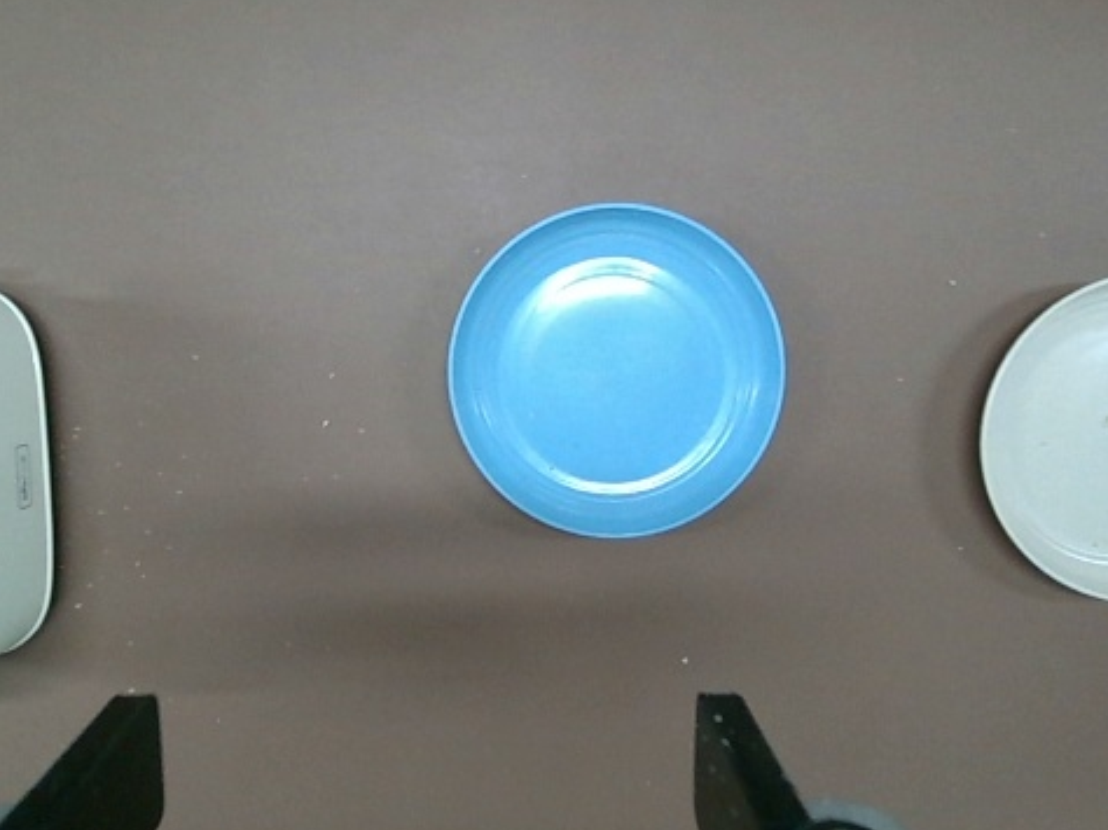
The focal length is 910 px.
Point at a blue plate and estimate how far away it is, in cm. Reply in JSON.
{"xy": [618, 365], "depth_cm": 55.0}
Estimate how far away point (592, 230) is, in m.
0.540
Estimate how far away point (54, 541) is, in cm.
57.2
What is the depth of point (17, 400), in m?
0.524
